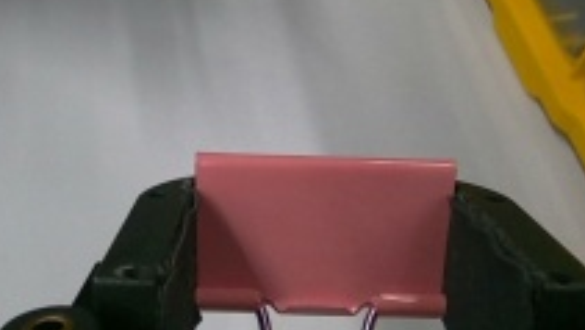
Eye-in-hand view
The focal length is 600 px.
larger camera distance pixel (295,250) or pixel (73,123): Pixel (73,123).
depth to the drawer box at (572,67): 0.306 m.
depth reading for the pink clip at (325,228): 0.096 m.
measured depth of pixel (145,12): 0.361 m.
